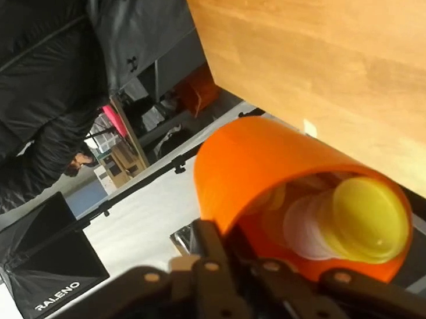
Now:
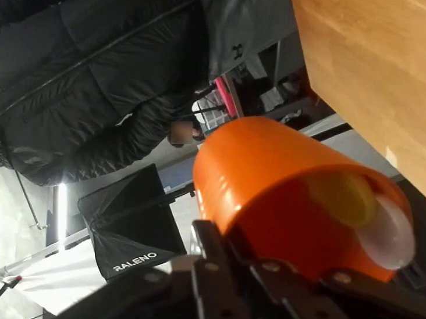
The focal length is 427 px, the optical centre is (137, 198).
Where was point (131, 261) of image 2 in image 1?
[54, 296]
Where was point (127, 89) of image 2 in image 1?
[26, 113]
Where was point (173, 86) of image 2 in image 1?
[75, 103]
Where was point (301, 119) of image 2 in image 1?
[183, 133]
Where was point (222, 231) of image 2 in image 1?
on the gripper
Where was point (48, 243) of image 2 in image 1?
out of view
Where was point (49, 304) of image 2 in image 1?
out of view
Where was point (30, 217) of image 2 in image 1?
out of view
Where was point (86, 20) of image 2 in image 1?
out of view
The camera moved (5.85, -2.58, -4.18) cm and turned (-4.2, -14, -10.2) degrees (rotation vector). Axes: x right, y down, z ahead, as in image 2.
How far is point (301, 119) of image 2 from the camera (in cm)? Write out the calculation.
Same point in image 1: (183, 133)
Lens distortion: small
With the camera's turn undone = (183, 133) rotated by (4.2, 14, 10.2) degrees = (310, 115)
Parallax in x = 310 - 301 = 9 px, too small to triangulate
Depth by eye ≈ 377.6 cm
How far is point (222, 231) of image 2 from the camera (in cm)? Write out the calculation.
Same point in image 1: it moves with the camera, so can't triangulate
Depth by eye ≈ 15.5 cm
